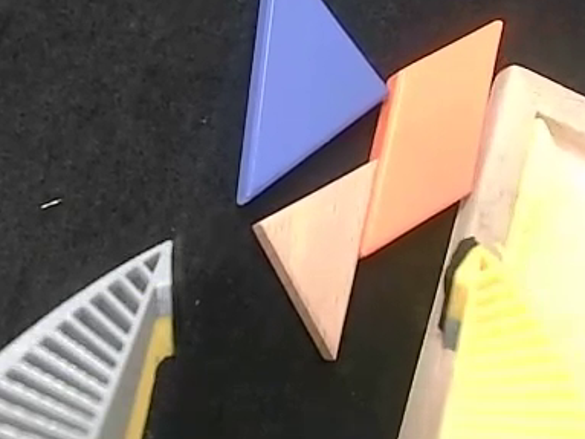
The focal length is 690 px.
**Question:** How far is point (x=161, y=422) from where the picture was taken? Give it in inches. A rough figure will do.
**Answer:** Looks like 6in.

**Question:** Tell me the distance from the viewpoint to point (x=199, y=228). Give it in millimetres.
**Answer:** Its depth is about 160mm.

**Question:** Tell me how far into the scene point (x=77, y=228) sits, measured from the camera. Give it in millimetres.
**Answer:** Depth: 151mm.

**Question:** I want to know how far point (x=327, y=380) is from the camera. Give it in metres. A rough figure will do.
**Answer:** Close to 0.16m.

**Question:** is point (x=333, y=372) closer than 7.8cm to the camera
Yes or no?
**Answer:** no

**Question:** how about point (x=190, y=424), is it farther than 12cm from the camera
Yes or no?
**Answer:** yes

